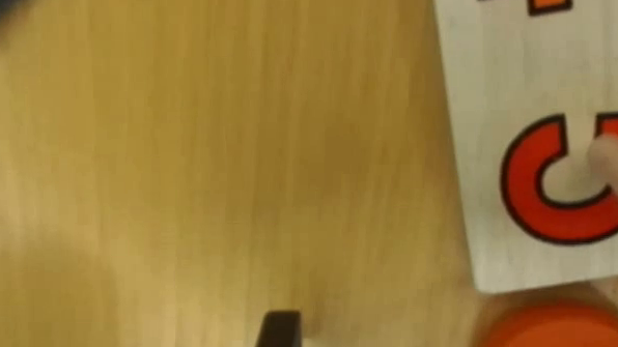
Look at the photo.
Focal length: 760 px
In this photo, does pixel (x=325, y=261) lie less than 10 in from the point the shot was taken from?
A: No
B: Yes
B: Yes

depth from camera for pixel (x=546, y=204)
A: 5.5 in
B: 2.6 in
A: 5.5 in

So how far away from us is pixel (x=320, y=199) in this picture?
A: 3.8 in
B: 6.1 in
B: 6.1 in

